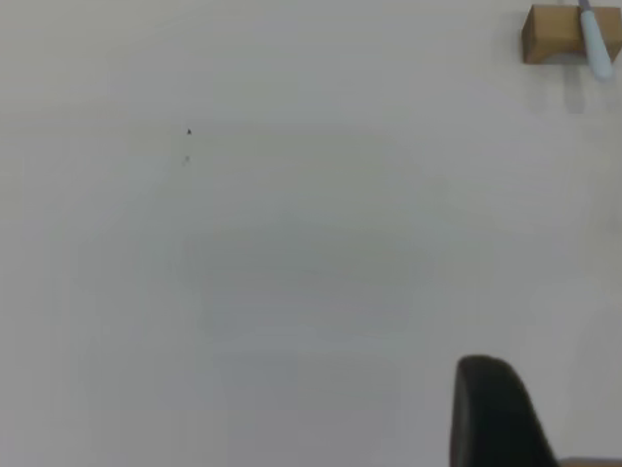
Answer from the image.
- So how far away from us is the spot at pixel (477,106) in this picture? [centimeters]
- 56.6 cm
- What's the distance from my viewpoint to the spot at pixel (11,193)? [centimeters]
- 53.5 cm
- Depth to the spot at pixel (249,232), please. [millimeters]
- 523 mm
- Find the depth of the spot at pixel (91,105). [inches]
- 22.3 in
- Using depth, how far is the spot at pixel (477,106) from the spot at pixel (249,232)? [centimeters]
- 18.4 cm
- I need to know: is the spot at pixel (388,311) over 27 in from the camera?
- no
